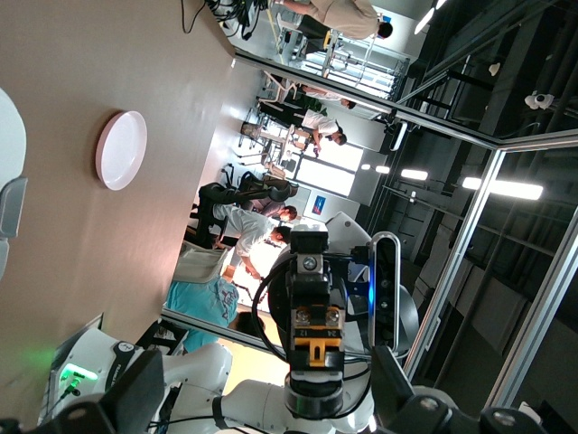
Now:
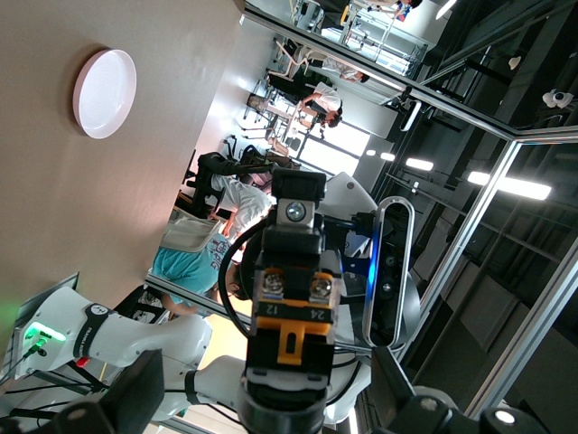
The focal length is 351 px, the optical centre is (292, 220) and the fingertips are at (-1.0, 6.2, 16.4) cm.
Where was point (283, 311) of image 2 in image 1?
[310, 333]
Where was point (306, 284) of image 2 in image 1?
[323, 315]
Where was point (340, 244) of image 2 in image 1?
[343, 273]
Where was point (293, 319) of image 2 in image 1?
[317, 337]
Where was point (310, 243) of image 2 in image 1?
[322, 287]
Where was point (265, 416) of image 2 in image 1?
[304, 401]
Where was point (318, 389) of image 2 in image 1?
[336, 380]
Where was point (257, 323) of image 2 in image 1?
[295, 342]
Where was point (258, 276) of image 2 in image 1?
[293, 312]
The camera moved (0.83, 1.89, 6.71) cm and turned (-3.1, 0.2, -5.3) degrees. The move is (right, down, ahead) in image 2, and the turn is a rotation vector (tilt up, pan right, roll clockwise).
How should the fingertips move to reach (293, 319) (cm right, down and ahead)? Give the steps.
Match in image 1: (317, 337)
Lens distortion: small, but the point shifts too little to triangulate reliably
Depth by eye: about 16.5 cm
Right of the camera = (x - centre x) * depth / focal length = (293 - 292) * 16.5 / 351 = 0.0 cm
Down from the camera = (y - centre y) * depth / focal length = (319 - 220) * 16.5 / 351 = 4.7 cm
From the fingertips = (right, down, depth) - fingertips = (0.0, 4.7, 16.5) - (-1.0, 6.2, 16.4) = (1.0, -1.5, 0.1) cm
Between the fingers? maybe
